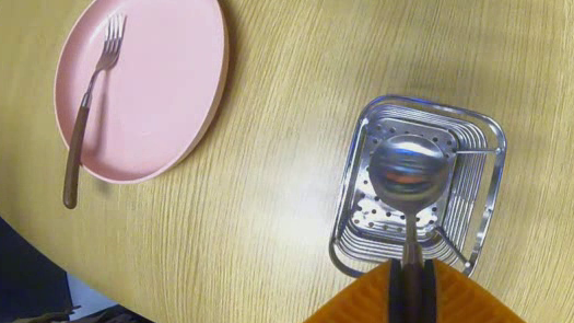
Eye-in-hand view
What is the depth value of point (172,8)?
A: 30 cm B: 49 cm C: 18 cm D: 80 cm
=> A
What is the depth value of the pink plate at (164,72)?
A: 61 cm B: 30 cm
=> B
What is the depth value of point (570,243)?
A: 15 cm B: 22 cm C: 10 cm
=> B
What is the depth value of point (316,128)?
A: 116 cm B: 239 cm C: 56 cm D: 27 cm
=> D
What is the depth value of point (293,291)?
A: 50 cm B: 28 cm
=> B
